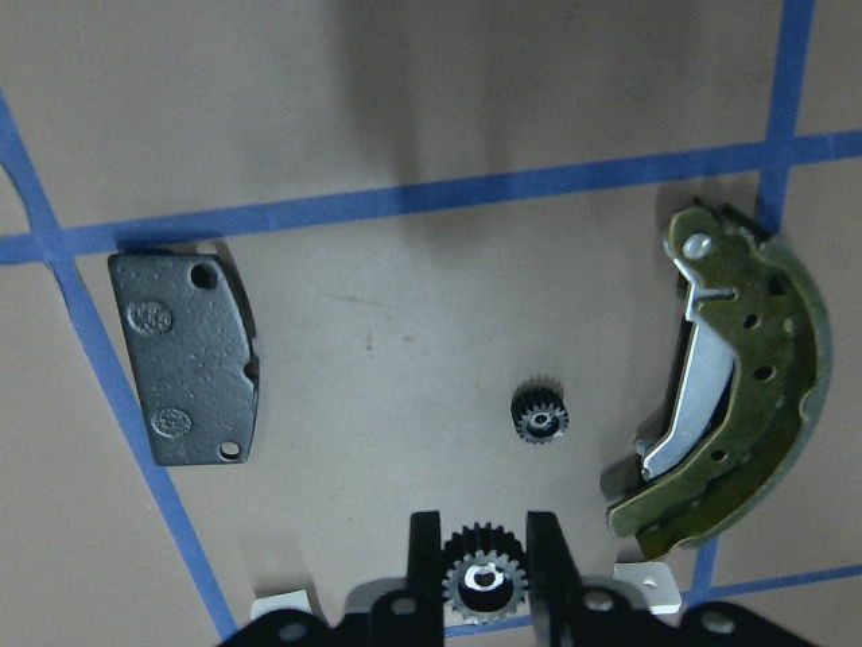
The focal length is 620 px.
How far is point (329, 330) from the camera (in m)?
0.205
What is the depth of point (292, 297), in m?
0.198
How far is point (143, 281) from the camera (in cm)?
18.4
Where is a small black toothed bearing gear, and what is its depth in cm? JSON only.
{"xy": [540, 417], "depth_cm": 22.5}
